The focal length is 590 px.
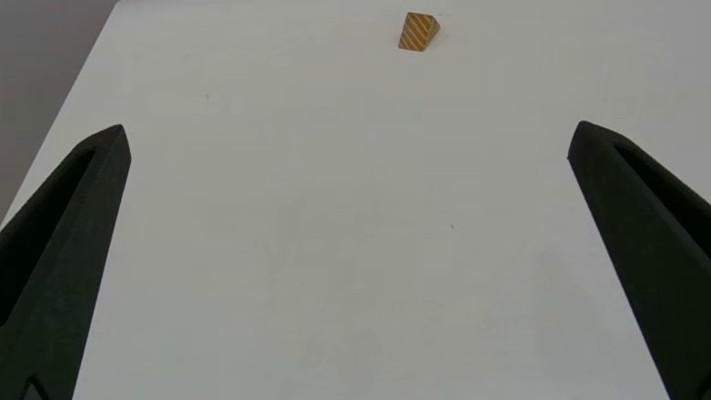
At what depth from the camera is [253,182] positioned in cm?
42.8

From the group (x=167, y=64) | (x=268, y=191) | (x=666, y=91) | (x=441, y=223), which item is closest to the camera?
(x=441, y=223)

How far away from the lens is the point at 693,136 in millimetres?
428

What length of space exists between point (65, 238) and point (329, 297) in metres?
0.27

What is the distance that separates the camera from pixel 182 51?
577 millimetres

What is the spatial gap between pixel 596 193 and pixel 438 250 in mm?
254

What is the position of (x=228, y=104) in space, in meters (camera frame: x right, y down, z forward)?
(-0.111, -0.084, 0.503)

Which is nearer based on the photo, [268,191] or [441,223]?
[441,223]

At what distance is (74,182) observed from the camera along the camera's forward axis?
3.79 inches

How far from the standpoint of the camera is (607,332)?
0.32 m

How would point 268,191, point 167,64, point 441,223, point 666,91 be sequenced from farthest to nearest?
1. point 167,64
2. point 666,91
3. point 268,191
4. point 441,223

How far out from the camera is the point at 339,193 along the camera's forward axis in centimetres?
41.4

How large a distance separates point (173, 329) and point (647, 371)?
0.839ft

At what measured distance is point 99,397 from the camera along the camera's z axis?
31.5 cm

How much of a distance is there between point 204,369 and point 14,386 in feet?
0.89

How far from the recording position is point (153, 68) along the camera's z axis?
55.8cm

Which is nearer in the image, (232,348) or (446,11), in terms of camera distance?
(232,348)

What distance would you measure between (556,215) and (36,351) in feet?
1.16

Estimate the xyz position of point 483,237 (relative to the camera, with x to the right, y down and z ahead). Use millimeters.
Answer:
(79, 23, 376)

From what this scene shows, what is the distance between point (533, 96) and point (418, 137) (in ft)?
0.34

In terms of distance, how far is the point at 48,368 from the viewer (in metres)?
0.08

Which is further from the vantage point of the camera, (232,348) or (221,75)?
(221,75)

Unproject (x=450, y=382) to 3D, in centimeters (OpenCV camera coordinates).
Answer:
(4.8, 9.3, 31.0)
